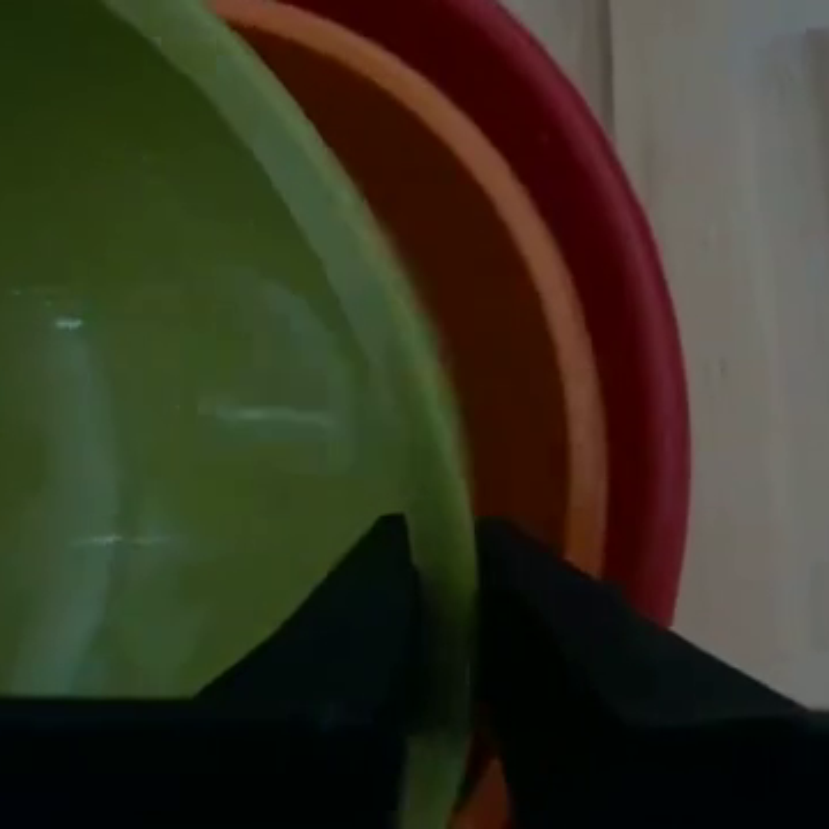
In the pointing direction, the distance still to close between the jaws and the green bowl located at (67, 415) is 1.8 in.
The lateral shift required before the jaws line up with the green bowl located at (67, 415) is 2.8 in left.
